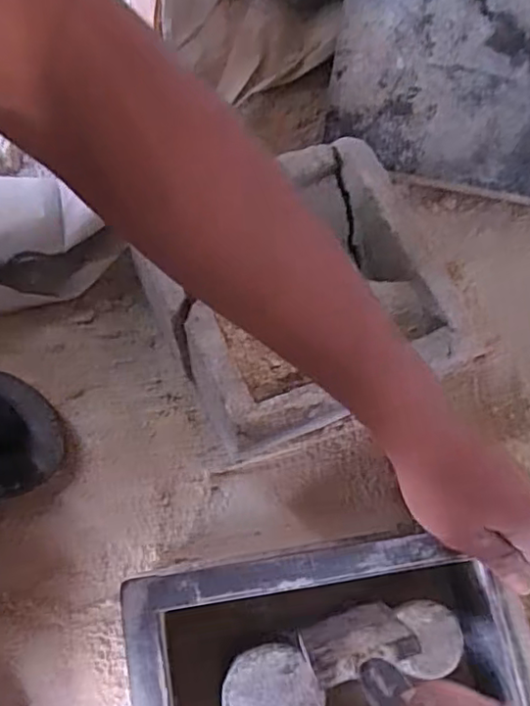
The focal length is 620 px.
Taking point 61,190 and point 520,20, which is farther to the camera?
point 520,20

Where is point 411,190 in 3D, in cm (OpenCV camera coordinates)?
(13.7, -14.9, 60.1)

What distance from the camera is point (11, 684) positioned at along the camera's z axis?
44.7 centimetres

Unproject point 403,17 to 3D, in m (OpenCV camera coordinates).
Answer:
(0.126, -0.307, 0.605)

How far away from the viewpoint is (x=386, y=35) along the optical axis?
0.602 meters

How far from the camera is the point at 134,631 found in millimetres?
351

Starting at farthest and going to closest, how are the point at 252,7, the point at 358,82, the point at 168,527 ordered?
the point at 252,7, the point at 358,82, the point at 168,527

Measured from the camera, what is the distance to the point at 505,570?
36.8 cm

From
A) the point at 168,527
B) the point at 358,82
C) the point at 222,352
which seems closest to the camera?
the point at 222,352

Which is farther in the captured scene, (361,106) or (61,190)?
(361,106)

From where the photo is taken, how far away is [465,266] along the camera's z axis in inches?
22.96

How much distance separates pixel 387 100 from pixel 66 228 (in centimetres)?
31.6

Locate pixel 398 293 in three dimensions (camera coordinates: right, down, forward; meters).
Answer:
(0.100, -0.043, 0.476)

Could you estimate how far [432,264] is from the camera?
1.531 ft

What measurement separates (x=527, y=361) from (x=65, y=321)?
40.8 centimetres

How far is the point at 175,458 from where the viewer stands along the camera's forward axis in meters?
0.505

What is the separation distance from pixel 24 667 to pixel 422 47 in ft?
2.073

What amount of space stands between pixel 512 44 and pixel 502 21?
0.084 ft

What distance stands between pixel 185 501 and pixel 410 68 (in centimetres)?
44.1

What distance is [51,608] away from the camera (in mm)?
463

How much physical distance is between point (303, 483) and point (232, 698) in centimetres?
19.6

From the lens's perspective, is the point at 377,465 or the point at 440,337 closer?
the point at 440,337

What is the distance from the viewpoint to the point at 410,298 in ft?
1.548
